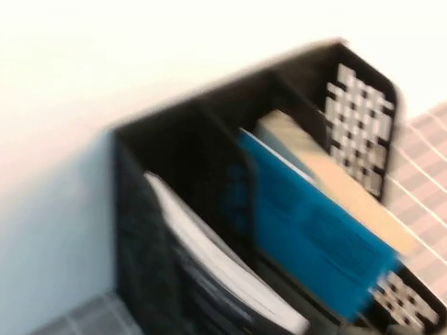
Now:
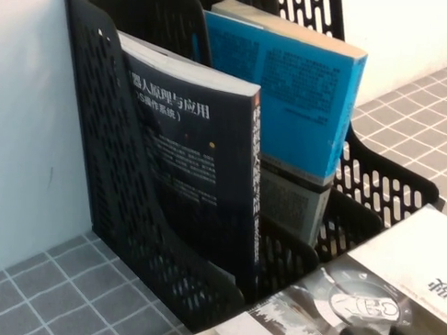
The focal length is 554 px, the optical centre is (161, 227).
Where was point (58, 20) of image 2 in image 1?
[100, 151]
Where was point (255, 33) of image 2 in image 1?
[304, 185]
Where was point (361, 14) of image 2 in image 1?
[404, 61]
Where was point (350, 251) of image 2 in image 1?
out of view
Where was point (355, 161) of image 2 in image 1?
hidden
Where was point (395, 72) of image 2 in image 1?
[426, 98]
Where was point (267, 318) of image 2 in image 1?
out of view
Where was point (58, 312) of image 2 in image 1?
out of view
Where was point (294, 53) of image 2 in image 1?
[339, 221]
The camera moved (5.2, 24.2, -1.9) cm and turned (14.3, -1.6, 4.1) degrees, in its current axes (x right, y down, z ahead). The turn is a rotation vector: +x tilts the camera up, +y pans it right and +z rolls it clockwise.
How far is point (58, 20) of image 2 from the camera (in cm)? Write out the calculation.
In image 1: (100, 151)
Lens distortion: small
With the camera's turn undone = (100, 151) rotated by (-14.3, 1.6, -4.1) degrees = (115, 294)
Parallax in y = 294 - 20 = 274 px
Pixels from centre = 294 - 227 = 67 px
Depth = (focal length × move down - pixels from centre × move ahead) / parallax = (554 × 24.2 - 67 × (-1.9)) / 274 = (13406.8 - (-127.3)) / 274 = 13534.1 / 274 = 49.4 cm
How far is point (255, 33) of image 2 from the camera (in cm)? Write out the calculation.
In image 1: (304, 185)
Lens distortion: small
With the camera's turn undone = (304, 185) rotated by (-14.3, 1.6, -4.1) degrees = (324, 313)
Parallax in y = 313 - 33 = 280 px
Pixels from centre = 313 - 227 = 86 px
Depth = (focal length × move down - pixels from centre × move ahead) / parallax = (554 × 24.2 - 86 × (-1.9)) / 280 = (13406.8 - (-163.4)) / 280 = 13570.2 / 280 = 48.5 cm
